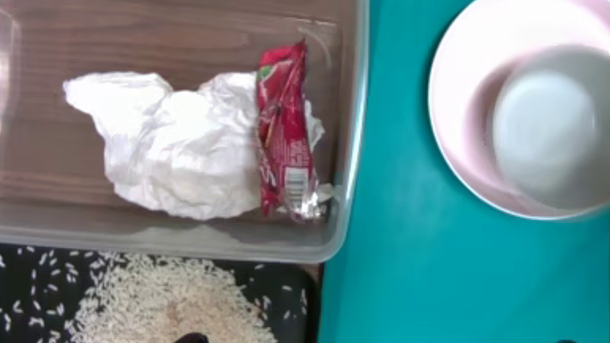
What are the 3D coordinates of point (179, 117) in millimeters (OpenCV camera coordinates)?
(-86, -38, 380)

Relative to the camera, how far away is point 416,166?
15.78 inches

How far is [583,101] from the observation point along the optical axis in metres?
0.388

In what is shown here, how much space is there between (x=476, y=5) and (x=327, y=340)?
0.929 feet

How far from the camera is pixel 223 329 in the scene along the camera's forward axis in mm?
405

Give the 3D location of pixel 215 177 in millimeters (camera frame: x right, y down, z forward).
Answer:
(-60, 5, 369)

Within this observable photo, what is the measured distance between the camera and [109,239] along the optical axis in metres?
0.327

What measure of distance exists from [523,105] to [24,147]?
1.268 ft

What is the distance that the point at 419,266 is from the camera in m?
0.400

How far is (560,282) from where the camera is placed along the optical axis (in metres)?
0.391

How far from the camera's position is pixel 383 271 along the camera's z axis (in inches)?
15.80

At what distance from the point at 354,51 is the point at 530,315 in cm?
25.6

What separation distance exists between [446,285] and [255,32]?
248 millimetres

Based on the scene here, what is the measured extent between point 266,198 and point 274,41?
14.1 cm

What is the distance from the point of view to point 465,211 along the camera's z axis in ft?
1.305

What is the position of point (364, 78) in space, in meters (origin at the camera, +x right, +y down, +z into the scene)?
(0.036, -0.056, 0.308)

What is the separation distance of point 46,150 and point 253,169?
0.167 m

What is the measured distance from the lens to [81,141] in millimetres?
418

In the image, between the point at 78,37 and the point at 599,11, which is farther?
the point at 78,37
